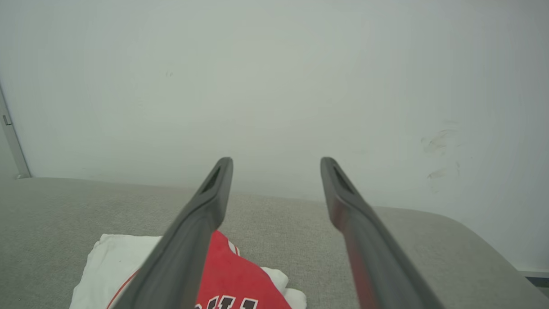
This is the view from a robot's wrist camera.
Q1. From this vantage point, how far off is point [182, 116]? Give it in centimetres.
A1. 63.9

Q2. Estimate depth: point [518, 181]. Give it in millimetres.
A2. 566

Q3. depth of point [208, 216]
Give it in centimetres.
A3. 8.0

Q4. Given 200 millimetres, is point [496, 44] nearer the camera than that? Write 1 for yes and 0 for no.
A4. 0

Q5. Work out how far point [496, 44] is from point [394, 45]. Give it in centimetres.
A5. 23.2

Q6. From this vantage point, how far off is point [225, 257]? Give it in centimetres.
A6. 25.0

